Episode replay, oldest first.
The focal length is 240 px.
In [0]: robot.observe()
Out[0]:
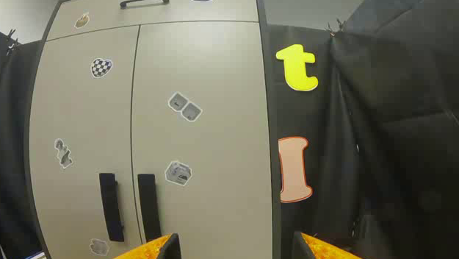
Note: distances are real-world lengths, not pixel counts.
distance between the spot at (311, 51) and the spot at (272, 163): 917 millimeters
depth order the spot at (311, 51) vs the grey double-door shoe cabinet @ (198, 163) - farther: The spot at (311, 51)
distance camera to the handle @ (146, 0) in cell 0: 459 millimeters
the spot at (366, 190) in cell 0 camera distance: 707 millimeters
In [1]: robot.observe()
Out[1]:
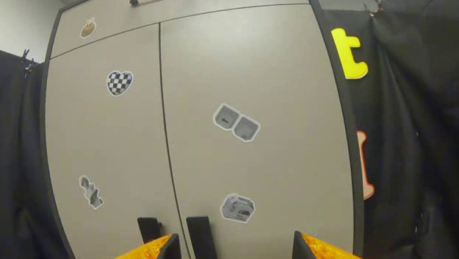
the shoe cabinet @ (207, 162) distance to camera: 324 millimeters
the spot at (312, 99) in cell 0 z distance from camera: 1090 millimeters
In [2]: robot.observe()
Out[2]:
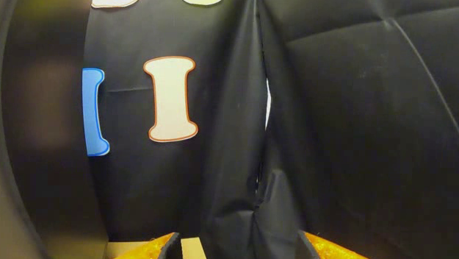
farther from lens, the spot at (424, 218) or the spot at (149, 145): The spot at (149, 145)
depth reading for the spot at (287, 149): 704 millimeters
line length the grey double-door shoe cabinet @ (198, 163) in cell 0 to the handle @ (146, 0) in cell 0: 443 millimeters
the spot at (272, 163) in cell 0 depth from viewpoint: 423 millimeters
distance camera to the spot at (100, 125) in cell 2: 653 millimeters
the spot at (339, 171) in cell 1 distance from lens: 300 millimeters
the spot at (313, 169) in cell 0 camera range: 1038 millimeters
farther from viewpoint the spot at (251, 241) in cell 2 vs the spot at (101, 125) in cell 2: The spot at (251, 241) in cell 2
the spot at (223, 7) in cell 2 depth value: 751 millimeters
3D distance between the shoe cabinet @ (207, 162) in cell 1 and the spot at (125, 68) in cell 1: 224 millimeters
